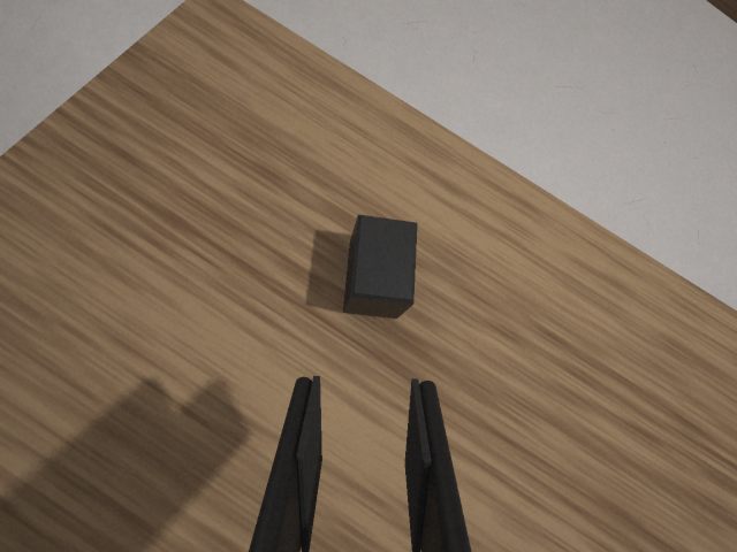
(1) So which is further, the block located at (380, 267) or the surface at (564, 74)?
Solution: the surface at (564, 74)
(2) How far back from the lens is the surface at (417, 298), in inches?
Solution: 7.6 inches
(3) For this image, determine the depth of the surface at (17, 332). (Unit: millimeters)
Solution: 162 millimeters
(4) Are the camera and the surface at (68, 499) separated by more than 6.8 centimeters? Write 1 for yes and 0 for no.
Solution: 1
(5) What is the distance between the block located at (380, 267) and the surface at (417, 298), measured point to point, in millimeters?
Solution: 40 millimeters
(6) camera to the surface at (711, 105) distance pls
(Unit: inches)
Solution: 10.4 inches
